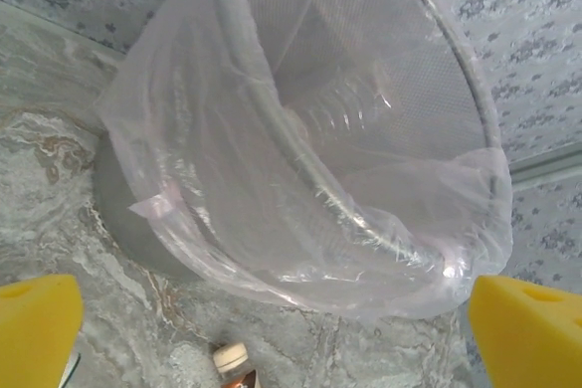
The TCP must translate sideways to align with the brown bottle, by 39mm to the left.
